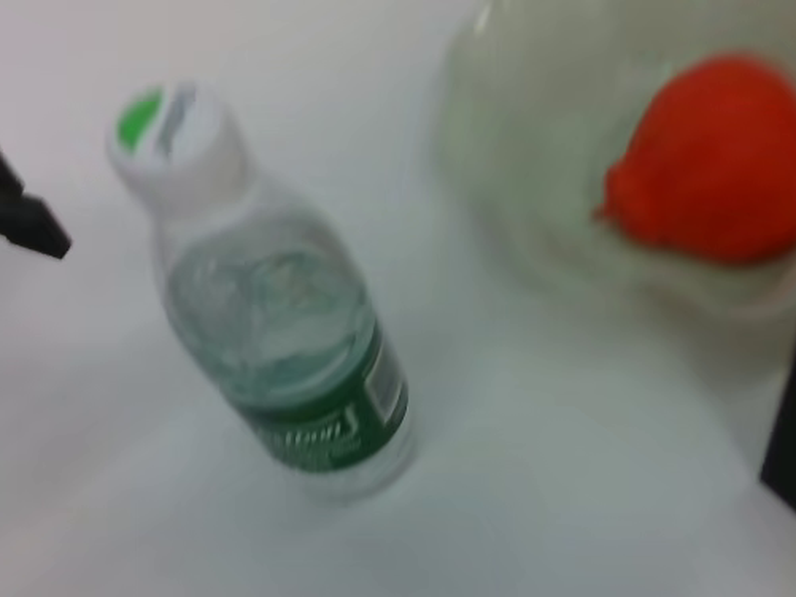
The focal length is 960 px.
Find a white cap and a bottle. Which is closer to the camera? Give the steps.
White cap: pixel (178, 151), depth ≈ 24.5 cm
Bottle: pixel (267, 302), depth ≈ 27.9 cm
Comparison: 24.5 < 27.9
Closer to the camera: white cap
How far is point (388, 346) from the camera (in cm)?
33.4
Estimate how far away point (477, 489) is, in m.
0.367
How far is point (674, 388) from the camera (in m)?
0.379
